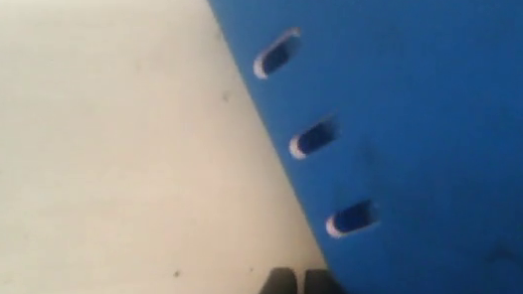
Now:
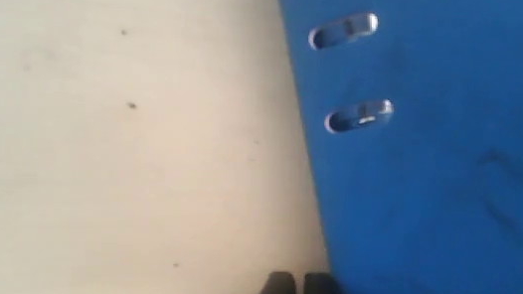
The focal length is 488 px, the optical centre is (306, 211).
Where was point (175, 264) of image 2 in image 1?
[271, 237]
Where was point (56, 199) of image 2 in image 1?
[169, 174]
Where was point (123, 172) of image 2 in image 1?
[226, 149]
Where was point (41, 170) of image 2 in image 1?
[157, 148]
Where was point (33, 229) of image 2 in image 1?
[149, 201]
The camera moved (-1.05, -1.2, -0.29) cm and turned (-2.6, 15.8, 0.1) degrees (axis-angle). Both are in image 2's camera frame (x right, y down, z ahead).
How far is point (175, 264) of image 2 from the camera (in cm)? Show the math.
Same point in image 1: (271, 237)
Lens distortion: small
With the camera's turn undone = (271, 237) rotated by (2.6, -15.8, -0.1) degrees = (129, 216)
Shift in y = 216 - 264 = -48 px
Pixels from centre = 216 - 211 = 5 px
Depth = (focal length · move down - pixels from centre · move ahead) / shift = (488 · (-1.2) - 5 · (-0.29)) / (-48) = (-585.6 - (-1.45)) / (-48) = -584.15 / (-48) = 12.2 cm
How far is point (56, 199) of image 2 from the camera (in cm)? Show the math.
Same point in image 1: (169, 174)
Lens distortion: small
With the camera's turn undone = (169, 174) rotated by (2.6, -15.8, -0.1) degrees = (6, 146)
Shift in y = 146 - 199 = -53 px
Pixels from centre = 146 - 211 = -65 px
Depth = (focal length · move down - pixels from centre · move ahead) / shift = (488 · (-1.2) - (-65) · (-0.29)) / (-53) = (-585.6 - 18.85) / (-53) = -604.45 / (-53) = 11.4 cm
